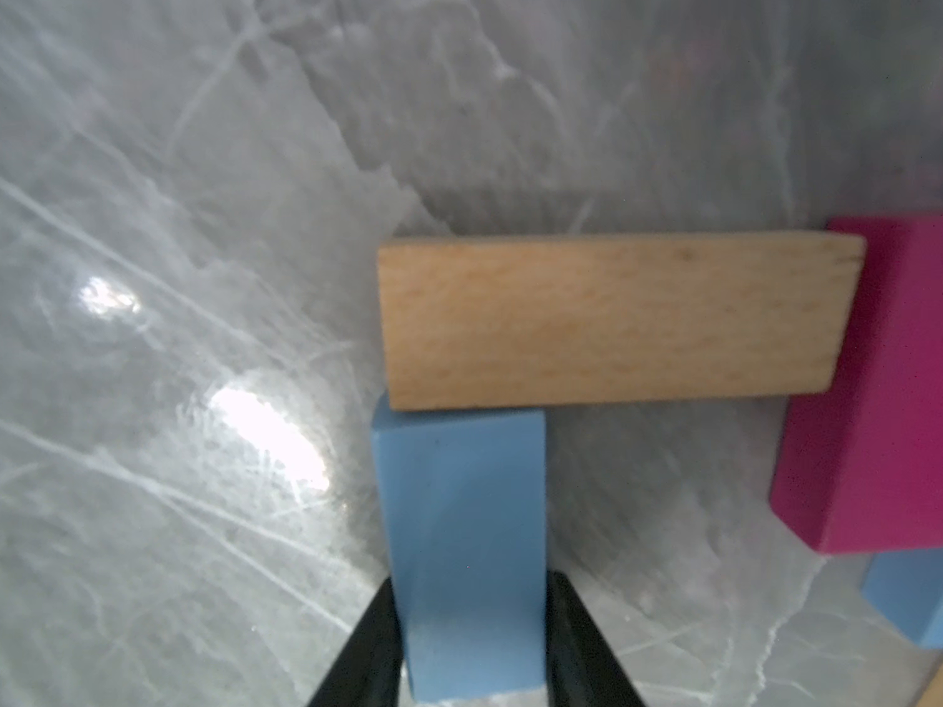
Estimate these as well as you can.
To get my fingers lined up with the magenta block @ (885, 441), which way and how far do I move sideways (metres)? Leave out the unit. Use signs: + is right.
0.070

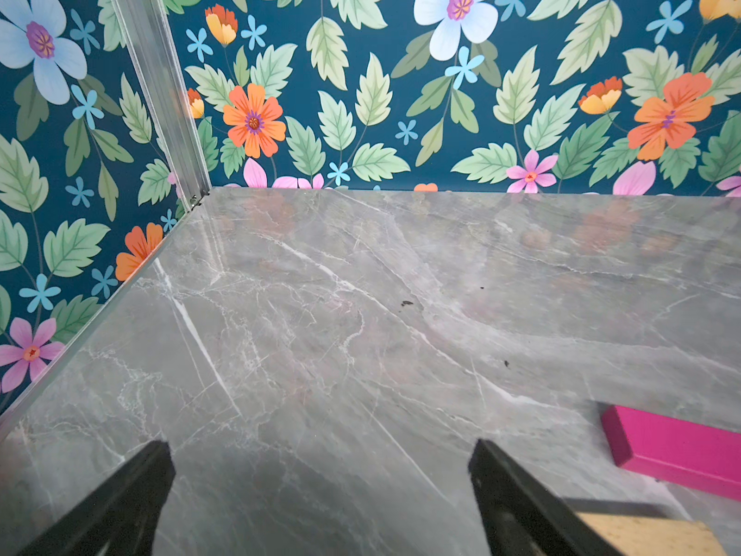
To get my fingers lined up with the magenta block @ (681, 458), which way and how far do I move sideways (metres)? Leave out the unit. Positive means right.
0.178

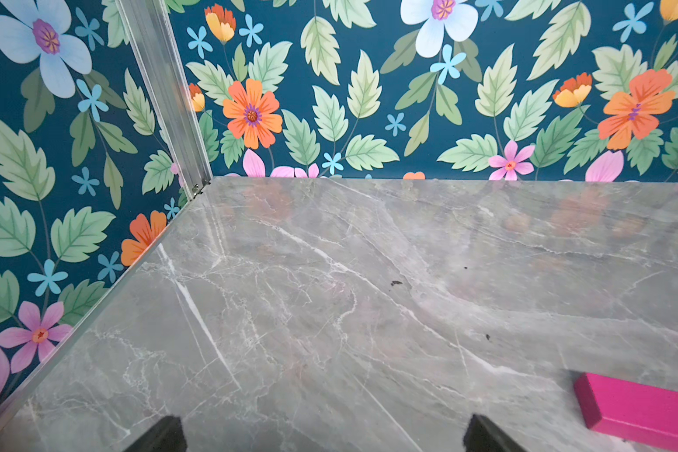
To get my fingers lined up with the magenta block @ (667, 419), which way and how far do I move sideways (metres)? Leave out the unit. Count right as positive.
0.185

